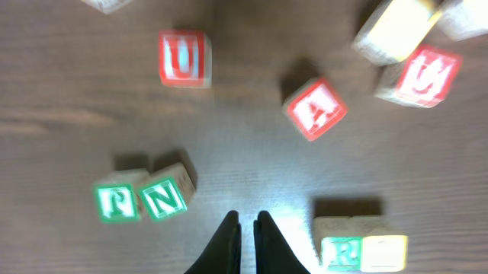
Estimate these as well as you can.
Input: Sweeping your gaze from the left side of the picture, which of the green-bordered cube seen at (166, 193) or the yellow-faced cube seen at (383, 252) would you notice earlier?
Output: The green-bordered cube.
Input: If I put my fingers on the right side of the green-bordered cube seen at (166, 193), from the camera's view, are they between the green-bordered cube seen at (166, 193) and the yellow-faced cube seen at (383, 252)?
Output: Yes.
